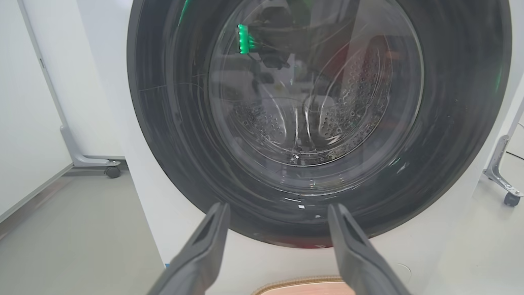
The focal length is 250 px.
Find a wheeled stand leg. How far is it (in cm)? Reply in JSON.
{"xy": [492, 172], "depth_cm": 101.3}
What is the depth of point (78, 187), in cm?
98.5
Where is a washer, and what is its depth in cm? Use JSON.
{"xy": [316, 101], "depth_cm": 38.7}
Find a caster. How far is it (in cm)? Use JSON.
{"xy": [513, 198], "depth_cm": 91.0}
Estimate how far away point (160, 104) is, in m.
0.317
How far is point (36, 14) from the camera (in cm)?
76.8
